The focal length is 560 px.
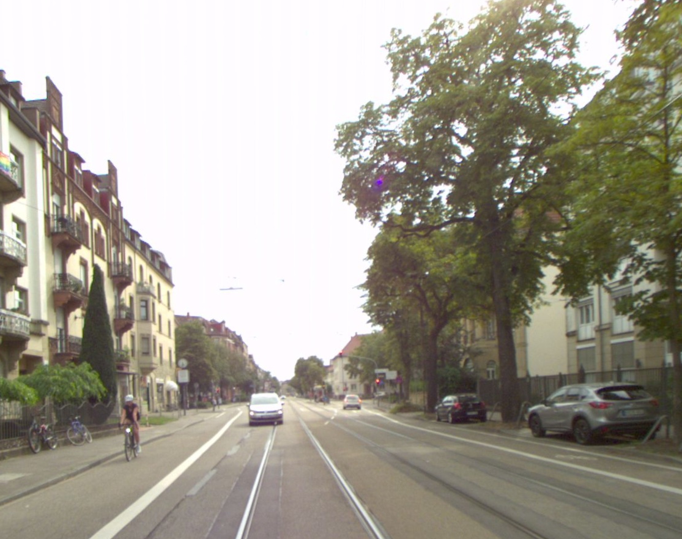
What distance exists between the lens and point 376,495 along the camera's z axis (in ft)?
27.0

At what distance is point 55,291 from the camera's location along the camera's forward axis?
101 ft

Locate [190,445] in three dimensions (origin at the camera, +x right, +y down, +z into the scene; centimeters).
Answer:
(-523, 591, 1791)

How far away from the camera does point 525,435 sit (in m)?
19.6

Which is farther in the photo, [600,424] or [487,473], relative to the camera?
[600,424]

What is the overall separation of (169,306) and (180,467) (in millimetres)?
53274

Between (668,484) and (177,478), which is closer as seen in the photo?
(668,484)

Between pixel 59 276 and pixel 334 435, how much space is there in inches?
839

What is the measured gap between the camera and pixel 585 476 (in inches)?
400

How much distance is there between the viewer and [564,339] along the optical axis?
4693cm

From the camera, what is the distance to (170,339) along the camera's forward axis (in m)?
61.8

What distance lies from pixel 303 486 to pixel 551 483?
13.7 ft

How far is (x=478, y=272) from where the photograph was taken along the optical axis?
2362 cm

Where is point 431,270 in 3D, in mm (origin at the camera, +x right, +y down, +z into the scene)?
(3878, 179, 26754)

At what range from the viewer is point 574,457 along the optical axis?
13.5 m

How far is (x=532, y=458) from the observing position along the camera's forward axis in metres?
12.9

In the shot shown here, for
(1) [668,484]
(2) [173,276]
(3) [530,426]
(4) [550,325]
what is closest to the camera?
(1) [668,484]

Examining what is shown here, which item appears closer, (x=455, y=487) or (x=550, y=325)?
(x=455, y=487)

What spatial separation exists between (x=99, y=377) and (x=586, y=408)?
18.2 meters

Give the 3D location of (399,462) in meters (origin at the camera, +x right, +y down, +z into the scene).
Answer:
(1.28, 4.32, 12.27)

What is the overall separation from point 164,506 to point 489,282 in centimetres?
1775

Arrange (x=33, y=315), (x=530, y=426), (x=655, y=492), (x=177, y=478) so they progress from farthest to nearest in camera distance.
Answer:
1. (x=33, y=315)
2. (x=530, y=426)
3. (x=177, y=478)
4. (x=655, y=492)

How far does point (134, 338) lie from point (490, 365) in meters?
30.4
